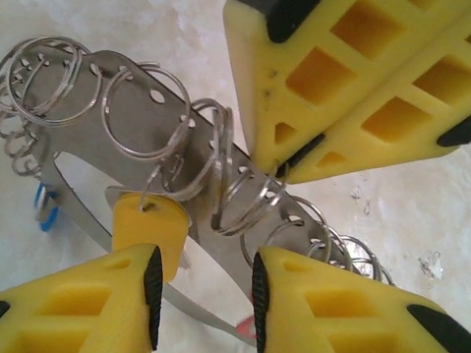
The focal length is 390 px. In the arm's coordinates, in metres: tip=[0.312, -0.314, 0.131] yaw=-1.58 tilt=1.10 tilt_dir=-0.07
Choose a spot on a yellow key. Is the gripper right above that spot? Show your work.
Yellow key: at (150, 224)
Spot straight below the gripper: (177, 336)
Offset right in the picture ~ -0.015 m
Offset up in the picture ~ 0.016 m
Picture right, in the arm's axes = (cos(yaw), sin(yaw)) = (cos(-1.58), sin(-1.58)) = (-0.009, -1.000)
Picture up, in the arm's axes = (-sin(yaw), cos(yaw)) = (1.000, -0.009)
Move = offset right * picture right + offset up * picture up = -0.015 * (-0.009, -1.000) + 0.016 * (1.000, -0.009) = (0.016, 0.015) m
New position = tip + move = (0.312, -0.314) + (0.016, 0.015) = (0.328, -0.299) m
Distance to move = sqrt(0.016**2 + 0.015**2) = 0.022 m
Lined up (within 0.02 m)? 0.022 >= 0.02, so no
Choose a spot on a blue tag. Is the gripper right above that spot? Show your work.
Blue tag: at (45, 207)
Spot straight below the gripper: (177, 336)
Offset right in the picture ~ -0.076 m
Offset up in the picture ~ 0.060 m
Picture right, in the arm's axes = (cos(yaw), sin(yaw)) = (cos(-1.58), sin(-1.58)) = (-0.009, -1.000)
Picture up, in the arm's axes = (-sin(yaw), cos(yaw)) = (1.000, -0.009)
Move = offset right * picture right + offset up * picture up = -0.076 * (-0.009, -1.000) + 0.060 * (1.000, -0.009) = (0.061, 0.075) m
New position = tip + move = (0.312, -0.314) + (0.061, 0.075) = (0.373, -0.239) m
Distance to move = sqrt(0.061**2 + 0.075**2) = 0.097 m
Lined up (within 0.02 m)? 0.097 >= 0.02, so no
